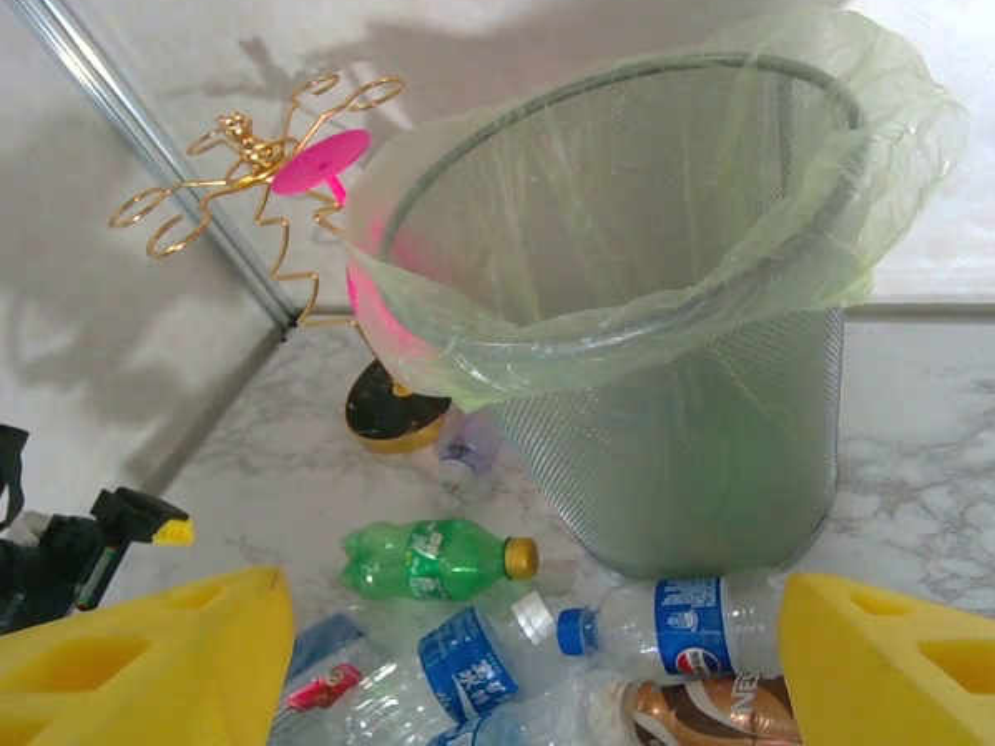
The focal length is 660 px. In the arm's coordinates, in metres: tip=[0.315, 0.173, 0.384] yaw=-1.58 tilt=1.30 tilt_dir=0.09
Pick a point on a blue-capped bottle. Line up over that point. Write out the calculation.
Blue-capped bottle: at (690, 622)
Spot straight below the gripper: below the picture
Gap right in the picture: about -0.009 m
Gap up in the picture: about 0.144 m
Picture right, in the arm's axes = (cos(yaw), sin(yaw)) = (cos(-1.58), sin(-1.58)) = (-0.009, -1.000)
Picture up, in the arm's axes = (-sin(yaw), cos(yaw)) = (1.000, -0.009)
Move = gap right * picture right + gap up * picture up = -0.009 * (-0.009, -1.000) + 0.144 * (1.000, -0.009) = (0.144, 0.008) m
Goal = tip + move = (0.315, 0.173) + (0.144, 0.008) = (0.459, 0.181) m
Distance to move = sqrt(0.144^2 + 0.008^2) = 0.144 m
Already lined up (within 0.02 m)? 0.144 >= 0.02, so no
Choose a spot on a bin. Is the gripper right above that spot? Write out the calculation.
Bin: at (696, 396)
Spot straight below the gripper: below the picture
Gap right in the picture: about 0.027 m
Gap up in the picture: about 0.164 m
Picture right, in the arm's axes = (cos(yaw), sin(yaw)) = (cos(-1.58), sin(-1.58)) = (-0.009, -1.000)
Picture up, in the arm's axes = (-sin(yaw), cos(yaw)) = (1.000, -0.009)
Move = gap right * picture right + gap up * picture up = 0.027 * (-0.009, -1.000) + 0.164 * (1.000, -0.009) = (0.164, -0.028) m
Goal = tip + move = (0.315, 0.173) + (0.164, -0.028) = (0.479, 0.145) m
Distance to move = sqrt(0.164^2 + (-0.028)^2) = 0.166 m
Lined up (within 0.02 m)? 0.166 >= 0.02, so no
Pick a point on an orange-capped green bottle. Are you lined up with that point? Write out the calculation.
Orange-capped green bottle: at (424, 554)
Spot straight below the gripper: below the picture
Gap right in the picture: about -0.195 m
Gap up in the picture: about 0.223 m
Picture right, in the arm's axes = (cos(yaw), sin(yaw)) = (cos(-1.58), sin(-1.58)) = (-0.009, -1.000)
Picture up, in the arm's axes = (-sin(yaw), cos(yaw)) = (1.000, -0.009)
Move = gap right * picture right + gap up * picture up = -0.195 * (-0.009, -1.000) + 0.223 * (1.000, -0.009) = (0.225, 0.193) m
Goal = tip + move = (0.315, 0.173) + (0.225, 0.193) = (0.540, 0.366) m
Distance to move = sqrt(0.225^2 + 0.193^2) = 0.296 m
Lined up (within 0.02 m)? 0.296 >= 0.02, so no
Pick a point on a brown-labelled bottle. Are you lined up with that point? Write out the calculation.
Brown-labelled bottle: at (705, 711)
Spot straight below the gripper: below the picture
Gap right in the picture: about -0.011 m
Gap up in the picture: about 0.096 m
Picture right, in the arm's axes = (cos(yaw), sin(yaw)) = (cos(-1.58), sin(-1.58)) = (-0.009, -1.000)
Picture up, in the arm's axes = (-sin(yaw), cos(yaw)) = (1.000, -0.009)
Move = gap right * picture right + gap up * picture up = -0.011 * (-0.009, -1.000) + 0.096 * (1.000, -0.009) = (0.096, 0.010) m
Goal = tip + move = (0.315, 0.173) + (0.096, 0.010) = (0.411, 0.183) m
Distance to move = sqrt(0.096^2 + 0.010^2) = 0.097 m
Lined up (within 0.02 m)? 0.097 >= 0.02, so no
